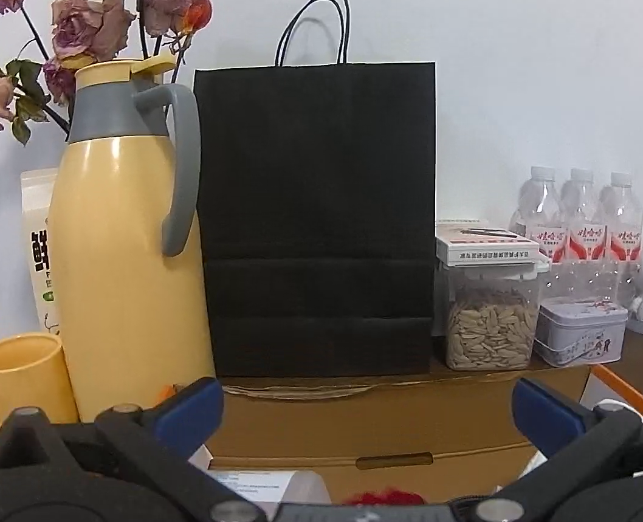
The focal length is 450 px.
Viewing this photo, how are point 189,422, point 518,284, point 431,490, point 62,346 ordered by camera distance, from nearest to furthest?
point 189,422 < point 431,490 < point 62,346 < point 518,284

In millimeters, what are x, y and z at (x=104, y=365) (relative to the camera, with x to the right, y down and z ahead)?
(-177, 82, 331)

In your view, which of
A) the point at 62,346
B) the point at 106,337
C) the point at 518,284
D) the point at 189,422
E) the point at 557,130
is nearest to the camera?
the point at 189,422

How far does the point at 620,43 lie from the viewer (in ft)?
1.663

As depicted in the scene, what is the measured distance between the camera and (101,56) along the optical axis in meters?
0.355

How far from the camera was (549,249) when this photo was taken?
0.517m

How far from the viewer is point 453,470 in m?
0.305

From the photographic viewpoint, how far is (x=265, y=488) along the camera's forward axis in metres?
0.169

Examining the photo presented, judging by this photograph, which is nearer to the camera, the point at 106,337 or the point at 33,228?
the point at 106,337

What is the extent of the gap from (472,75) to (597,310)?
0.336 metres

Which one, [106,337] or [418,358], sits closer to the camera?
[106,337]

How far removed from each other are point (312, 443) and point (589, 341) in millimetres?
342

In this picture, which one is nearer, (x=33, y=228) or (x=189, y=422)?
(x=189, y=422)

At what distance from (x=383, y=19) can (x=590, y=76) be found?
0.997 feet

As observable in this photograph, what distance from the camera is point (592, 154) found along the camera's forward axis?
0.544m

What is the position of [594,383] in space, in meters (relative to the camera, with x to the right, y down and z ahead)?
(0.212, 0.096, 0.300)

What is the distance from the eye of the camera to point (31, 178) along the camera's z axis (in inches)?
16.08

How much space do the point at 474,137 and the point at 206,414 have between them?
52.2cm

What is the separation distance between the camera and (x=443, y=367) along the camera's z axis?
1.594 ft

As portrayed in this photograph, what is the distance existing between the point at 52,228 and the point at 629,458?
38.8 centimetres

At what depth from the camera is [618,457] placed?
71 mm

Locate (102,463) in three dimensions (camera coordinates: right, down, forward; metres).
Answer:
(-0.050, 0.044, 0.085)

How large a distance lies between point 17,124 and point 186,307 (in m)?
0.277
